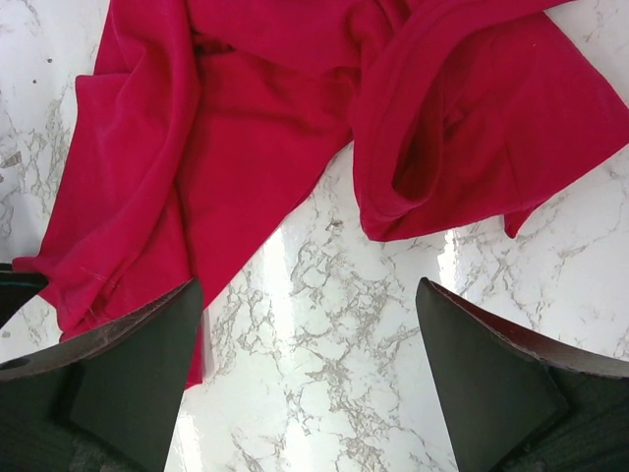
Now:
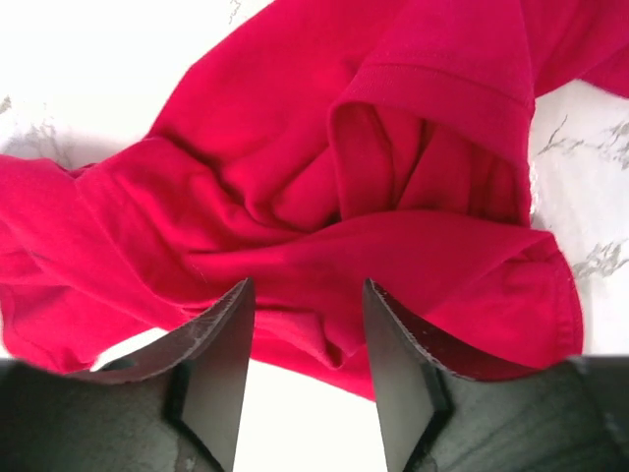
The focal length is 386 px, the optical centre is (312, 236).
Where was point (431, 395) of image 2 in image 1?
on the gripper
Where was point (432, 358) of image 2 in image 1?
on the gripper
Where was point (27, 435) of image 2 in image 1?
on the gripper
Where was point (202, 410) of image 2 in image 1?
on the gripper
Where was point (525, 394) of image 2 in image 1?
on the gripper
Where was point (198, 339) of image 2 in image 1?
on the gripper
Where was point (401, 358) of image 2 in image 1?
on the gripper
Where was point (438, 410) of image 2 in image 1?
on the gripper
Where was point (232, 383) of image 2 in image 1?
on the gripper
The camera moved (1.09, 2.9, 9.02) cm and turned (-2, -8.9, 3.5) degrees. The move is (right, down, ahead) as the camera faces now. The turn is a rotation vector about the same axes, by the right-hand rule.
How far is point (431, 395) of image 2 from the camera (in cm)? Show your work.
In image 1: it moves with the camera, so can't triangulate
Depth by eye ≈ 6.3 cm
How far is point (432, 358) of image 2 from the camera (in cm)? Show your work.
In image 1: it moves with the camera, so can't triangulate
Depth by eye ≈ 7.6 cm
